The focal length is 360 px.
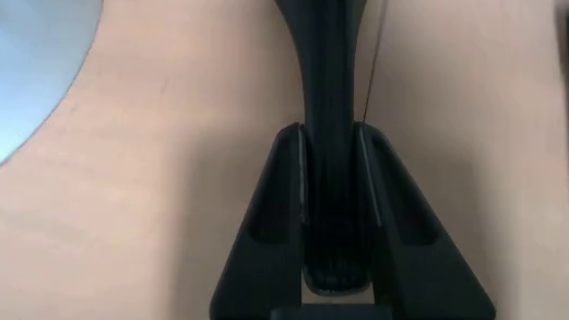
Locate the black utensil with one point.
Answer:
(324, 48)

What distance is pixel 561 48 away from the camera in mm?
151

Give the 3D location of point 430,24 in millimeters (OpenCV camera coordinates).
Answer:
(69, -64, 160)

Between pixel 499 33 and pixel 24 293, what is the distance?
22.2 centimetres

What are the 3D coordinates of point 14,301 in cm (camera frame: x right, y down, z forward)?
(-9.7, 5.1, 13.4)

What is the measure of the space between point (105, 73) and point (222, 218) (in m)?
0.09

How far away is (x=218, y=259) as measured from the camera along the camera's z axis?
0.440 ft

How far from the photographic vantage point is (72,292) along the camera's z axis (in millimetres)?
134

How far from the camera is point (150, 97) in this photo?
0.16 m

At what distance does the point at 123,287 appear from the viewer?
133mm

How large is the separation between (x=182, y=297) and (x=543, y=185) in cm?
14.3

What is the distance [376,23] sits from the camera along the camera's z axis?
162mm

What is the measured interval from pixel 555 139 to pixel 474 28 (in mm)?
60

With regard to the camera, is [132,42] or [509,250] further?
[132,42]

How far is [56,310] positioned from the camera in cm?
13.2

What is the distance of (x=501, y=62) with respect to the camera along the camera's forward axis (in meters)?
0.15
